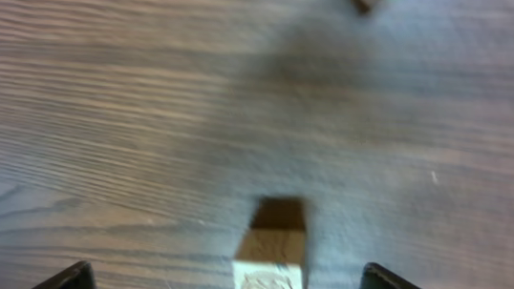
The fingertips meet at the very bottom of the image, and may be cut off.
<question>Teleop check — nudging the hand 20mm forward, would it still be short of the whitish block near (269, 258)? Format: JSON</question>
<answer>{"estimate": true}</answer>
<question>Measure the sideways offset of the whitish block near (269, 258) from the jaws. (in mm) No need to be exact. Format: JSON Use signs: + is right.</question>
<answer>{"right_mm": 19}</answer>
